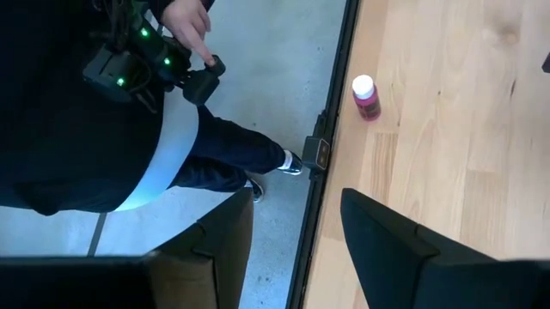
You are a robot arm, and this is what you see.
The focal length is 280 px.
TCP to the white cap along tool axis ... 11.3 in
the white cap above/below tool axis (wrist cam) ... up by 0.5 in
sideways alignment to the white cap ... right by 4.3 in
